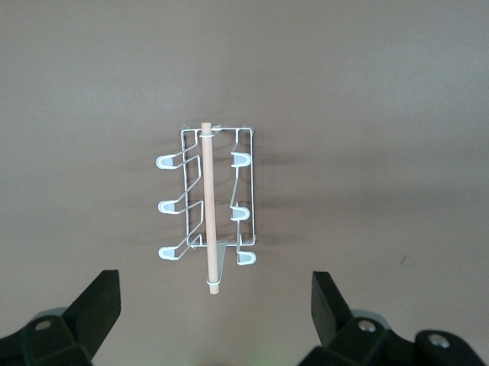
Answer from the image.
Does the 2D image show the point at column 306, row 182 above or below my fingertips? Above.
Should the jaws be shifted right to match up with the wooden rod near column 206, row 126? No.
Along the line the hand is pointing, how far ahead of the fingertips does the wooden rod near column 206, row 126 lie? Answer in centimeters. Approximately 28.3 centimeters.
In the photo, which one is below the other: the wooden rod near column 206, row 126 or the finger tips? The finger tips.
